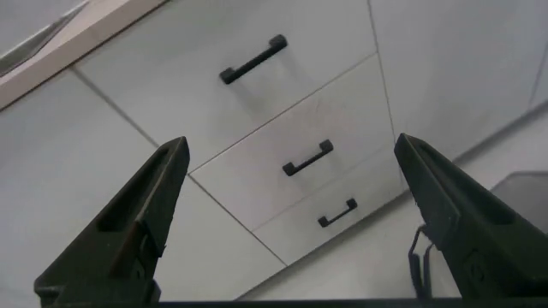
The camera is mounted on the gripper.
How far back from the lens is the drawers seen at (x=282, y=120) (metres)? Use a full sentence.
The drawers seen at (x=282, y=120) lies at roughly 0.459 m from the camera.
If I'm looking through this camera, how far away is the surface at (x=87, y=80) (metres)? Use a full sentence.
Along the camera's viewing axis, the surface at (x=87, y=80) is 0.322 m out.
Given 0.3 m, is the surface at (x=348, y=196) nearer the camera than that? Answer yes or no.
no
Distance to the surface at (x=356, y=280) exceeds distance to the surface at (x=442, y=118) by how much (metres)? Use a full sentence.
Relative to the camera, the surface at (x=356, y=280) is deeper than the surface at (x=442, y=118) by 0.118 m.
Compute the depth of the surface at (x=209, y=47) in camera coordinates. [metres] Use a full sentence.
The camera sees the surface at (x=209, y=47) at a depth of 0.352 m.
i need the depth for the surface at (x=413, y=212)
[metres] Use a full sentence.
The depth of the surface at (x=413, y=212) is 0.804 m.
